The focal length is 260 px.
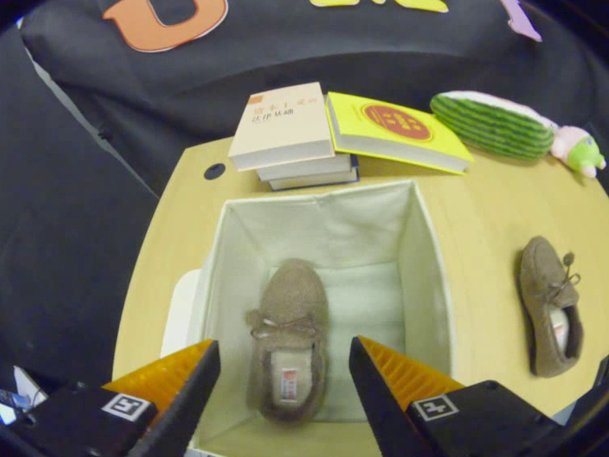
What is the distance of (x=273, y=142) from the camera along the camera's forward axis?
1.306ft

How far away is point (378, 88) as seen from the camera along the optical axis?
1.929 ft

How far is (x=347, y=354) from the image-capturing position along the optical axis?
0.302 metres

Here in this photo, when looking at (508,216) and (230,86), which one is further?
(230,86)

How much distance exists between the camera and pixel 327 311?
32.4cm

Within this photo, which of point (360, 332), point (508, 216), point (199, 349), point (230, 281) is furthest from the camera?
point (508, 216)

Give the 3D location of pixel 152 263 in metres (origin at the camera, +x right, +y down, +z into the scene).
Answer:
(-0.309, 0.077, 0.470)

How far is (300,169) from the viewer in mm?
445

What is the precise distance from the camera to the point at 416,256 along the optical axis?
0.255 m

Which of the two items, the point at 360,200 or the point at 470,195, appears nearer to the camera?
the point at 360,200

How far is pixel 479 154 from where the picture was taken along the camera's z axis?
0.487 meters

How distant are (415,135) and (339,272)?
1.013 feet

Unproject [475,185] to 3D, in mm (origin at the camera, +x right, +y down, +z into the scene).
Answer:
(333, -102, 432)

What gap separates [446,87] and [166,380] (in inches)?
33.43

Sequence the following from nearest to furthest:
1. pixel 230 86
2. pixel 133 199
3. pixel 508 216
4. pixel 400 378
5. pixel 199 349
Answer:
pixel 400 378
pixel 199 349
pixel 508 216
pixel 230 86
pixel 133 199

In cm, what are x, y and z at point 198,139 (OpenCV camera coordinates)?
(-31.7, -31.9, 72.1)

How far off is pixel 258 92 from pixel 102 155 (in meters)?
0.541

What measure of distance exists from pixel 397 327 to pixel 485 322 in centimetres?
13.3

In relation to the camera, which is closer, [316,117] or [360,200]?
[360,200]

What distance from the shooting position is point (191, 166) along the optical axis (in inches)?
25.13

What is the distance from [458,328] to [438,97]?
52.8 cm

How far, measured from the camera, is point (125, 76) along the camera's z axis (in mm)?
492

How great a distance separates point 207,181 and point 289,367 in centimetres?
49.0
